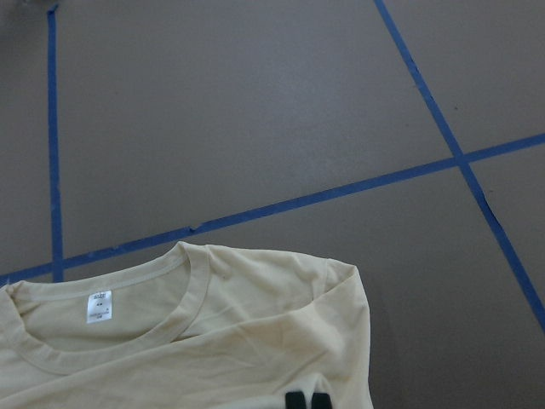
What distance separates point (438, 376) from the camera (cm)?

Approx. 30.5 centimeters.

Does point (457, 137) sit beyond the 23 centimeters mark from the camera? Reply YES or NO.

YES.

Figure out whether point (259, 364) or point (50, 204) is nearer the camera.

Point (259, 364).

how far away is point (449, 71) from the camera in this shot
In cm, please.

Approx. 42.7 centimeters.

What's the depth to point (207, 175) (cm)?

Approx. 39.3 centimeters.

